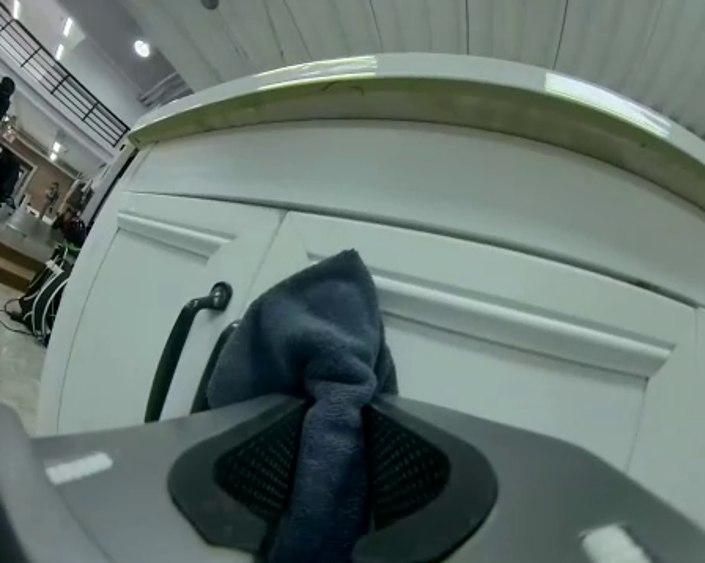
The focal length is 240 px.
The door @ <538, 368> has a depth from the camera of 3.6 inches.
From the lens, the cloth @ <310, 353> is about 3.9 inches away.
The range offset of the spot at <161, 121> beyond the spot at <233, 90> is 1.4 inches.
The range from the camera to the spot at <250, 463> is 2.4 inches.
